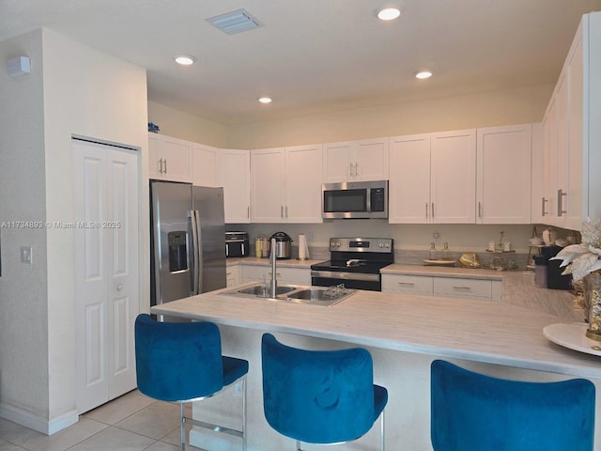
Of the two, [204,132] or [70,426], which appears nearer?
[70,426]

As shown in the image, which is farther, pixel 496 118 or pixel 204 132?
pixel 204 132

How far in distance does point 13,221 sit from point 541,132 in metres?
4.20

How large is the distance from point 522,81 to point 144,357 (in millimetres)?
3807

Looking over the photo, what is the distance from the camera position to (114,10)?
92.4 inches

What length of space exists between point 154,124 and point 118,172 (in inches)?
47.3

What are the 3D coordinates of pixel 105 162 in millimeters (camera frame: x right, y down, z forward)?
(-1480, -482, 3008)

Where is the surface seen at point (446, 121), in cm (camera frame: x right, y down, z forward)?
(153, -108, 414)

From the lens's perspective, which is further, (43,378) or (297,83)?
(297,83)

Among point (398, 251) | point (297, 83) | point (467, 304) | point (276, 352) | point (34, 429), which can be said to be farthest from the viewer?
point (398, 251)

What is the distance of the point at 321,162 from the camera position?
442cm

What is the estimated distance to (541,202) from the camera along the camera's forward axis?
3.16 meters

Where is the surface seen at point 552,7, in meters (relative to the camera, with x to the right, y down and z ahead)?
(1.48, -1.28, 2.33)

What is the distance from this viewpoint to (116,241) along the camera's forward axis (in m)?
3.11

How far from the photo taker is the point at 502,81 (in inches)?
142

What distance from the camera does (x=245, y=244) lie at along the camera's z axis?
5.03 metres

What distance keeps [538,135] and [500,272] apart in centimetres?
125

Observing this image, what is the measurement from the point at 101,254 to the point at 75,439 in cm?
124

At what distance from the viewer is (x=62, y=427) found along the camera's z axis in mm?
2676

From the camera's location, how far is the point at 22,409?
276 cm

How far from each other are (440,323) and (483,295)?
1.84 m

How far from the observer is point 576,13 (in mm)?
2385

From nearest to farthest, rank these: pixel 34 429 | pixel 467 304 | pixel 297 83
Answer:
pixel 467 304 < pixel 34 429 < pixel 297 83
